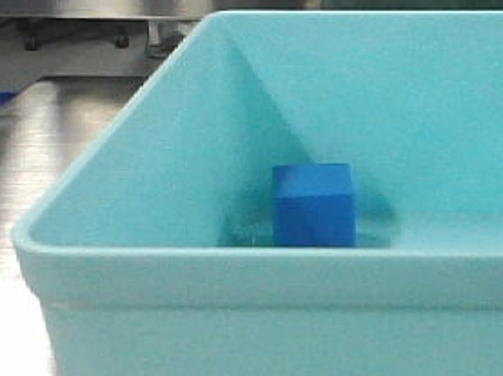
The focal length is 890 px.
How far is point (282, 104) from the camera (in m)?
0.419
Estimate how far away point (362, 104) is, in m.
0.419
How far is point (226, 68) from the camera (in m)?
0.412
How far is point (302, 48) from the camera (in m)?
0.411
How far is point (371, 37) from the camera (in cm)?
41.0
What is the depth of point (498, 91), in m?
0.413
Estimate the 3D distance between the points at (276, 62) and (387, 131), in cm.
6.1
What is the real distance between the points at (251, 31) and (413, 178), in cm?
10.3
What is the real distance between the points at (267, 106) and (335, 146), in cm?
3.7
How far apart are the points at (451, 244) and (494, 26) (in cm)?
10.1
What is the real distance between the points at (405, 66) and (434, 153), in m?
0.044
